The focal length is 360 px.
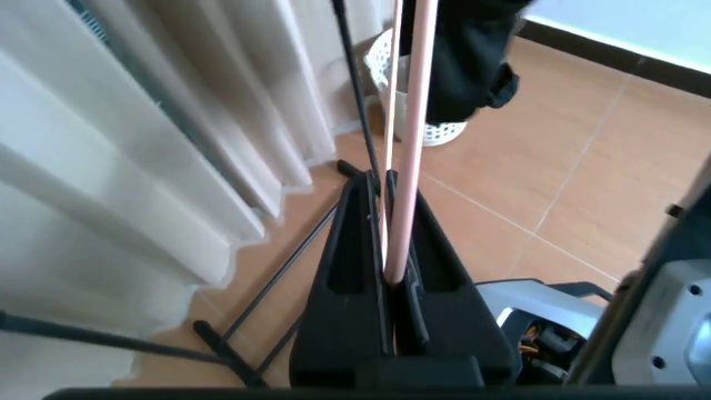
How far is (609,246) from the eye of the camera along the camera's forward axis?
3.647 feet

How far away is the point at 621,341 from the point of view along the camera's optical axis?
9.90 inches

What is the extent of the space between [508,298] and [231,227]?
0.874m

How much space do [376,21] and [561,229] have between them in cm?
93.7

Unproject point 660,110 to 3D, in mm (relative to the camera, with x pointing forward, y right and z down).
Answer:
(1307, 1120, -327)

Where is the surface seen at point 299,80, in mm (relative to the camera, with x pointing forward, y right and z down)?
(1078, -159, -358)

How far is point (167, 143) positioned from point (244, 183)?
11.87 inches

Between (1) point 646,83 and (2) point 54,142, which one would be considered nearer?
(2) point 54,142

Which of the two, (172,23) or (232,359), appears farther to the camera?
(232,359)

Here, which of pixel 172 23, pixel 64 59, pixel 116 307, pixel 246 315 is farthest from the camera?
pixel 246 315

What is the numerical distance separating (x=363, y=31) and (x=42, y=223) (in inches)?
41.34

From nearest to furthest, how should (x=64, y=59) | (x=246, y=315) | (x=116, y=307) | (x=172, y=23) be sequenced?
(x=64, y=59) → (x=172, y=23) → (x=116, y=307) → (x=246, y=315)

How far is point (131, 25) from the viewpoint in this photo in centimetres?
65.8

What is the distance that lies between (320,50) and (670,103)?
4.197 ft

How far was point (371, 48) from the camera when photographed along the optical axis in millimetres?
1225

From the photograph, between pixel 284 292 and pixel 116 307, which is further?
pixel 284 292

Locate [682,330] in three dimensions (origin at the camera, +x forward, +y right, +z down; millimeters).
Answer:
(246, 225, 89)

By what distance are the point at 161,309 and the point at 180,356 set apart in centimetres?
36.7

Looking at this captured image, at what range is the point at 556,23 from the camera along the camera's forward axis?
1470 mm

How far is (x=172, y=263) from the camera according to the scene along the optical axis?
3.578ft

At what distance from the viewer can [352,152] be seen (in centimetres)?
145.6

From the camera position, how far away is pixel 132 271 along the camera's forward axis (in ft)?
3.379

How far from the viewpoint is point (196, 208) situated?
1100 millimetres
